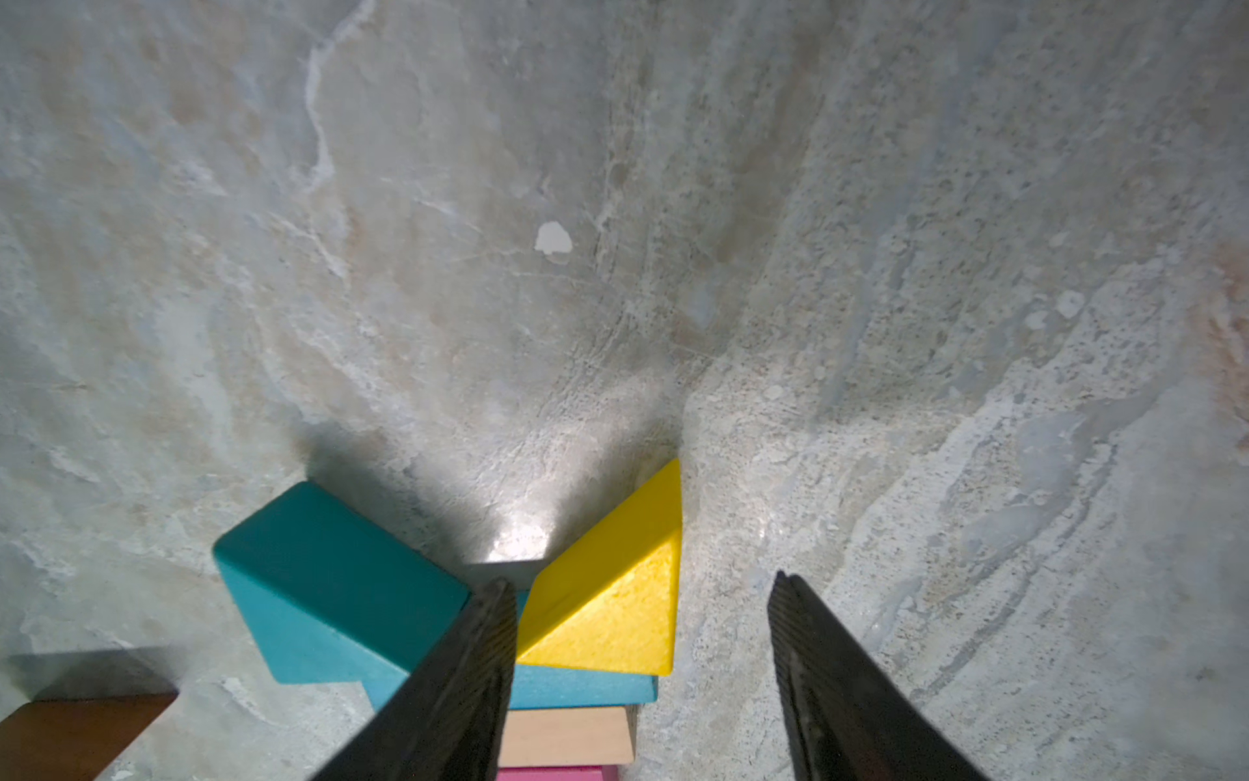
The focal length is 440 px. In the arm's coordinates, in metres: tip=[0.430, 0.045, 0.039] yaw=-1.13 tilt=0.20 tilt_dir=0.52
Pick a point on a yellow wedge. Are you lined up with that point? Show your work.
Yellow wedge: pixel (609, 608)
Going straight down, the gripper lands at: (637, 617)
Error right in the picture ≈ -0.006 m
Error up in the picture ≈ 0.001 m
Picture right, in the arm's axes = (cos(yaw), sin(yaw)) = (cos(-1.13), sin(-1.13)) = (0.427, -0.904)
Picture up, in the arm's axes = (-sin(yaw), cos(yaw)) = (0.904, 0.427)
Move = error right × picture right + error up × picture up = -0.006 × (0.427, -0.904) + 0.001 × (0.904, 0.427) = (-0.002, 0.006) m
New position = tip + move = (0.430, 0.045) + (-0.002, 0.006) = (0.428, 0.051) m
Length of the move = √((-0.002)² + 0.006²) = 0.006 m
Lined up (within 0.02 m)? 0.006 < 0.02, so yes
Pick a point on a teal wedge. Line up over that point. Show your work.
Teal wedge: pixel (324, 574)
Going straight down, the gripper lands at: (637, 617)
Error right in the picture ≈ -0.078 m
Error up in the picture ≈ 0.003 m
Picture right, in the arm's axes = (cos(yaw), sin(yaw)) = (cos(-1.13), sin(-1.13)) = (0.427, -0.904)
Picture up, in the arm's axes = (-sin(yaw), cos(yaw)) = (0.904, 0.427)
Move = error right × picture right + error up × picture up = -0.078 × (0.427, -0.904) + 0.003 × (0.904, 0.427) = (-0.031, 0.072) m
New position = tip + move = (0.430, 0.045) + (-0.031, 0.072) = (0.399, 0.117) m
Length of the move = √((-0.031)² + 0.072²) = 0.078 m
Lined up to begin with (within 0.02 m)? 0.078 ≥ 0.02, so no
